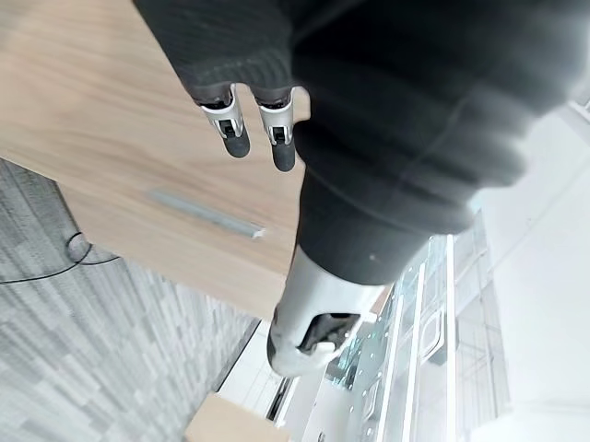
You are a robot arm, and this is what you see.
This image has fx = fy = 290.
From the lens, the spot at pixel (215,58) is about 8.2 cm away.
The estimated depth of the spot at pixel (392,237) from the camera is 6.3 cm.
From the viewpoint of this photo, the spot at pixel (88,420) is 122.3 cm away.
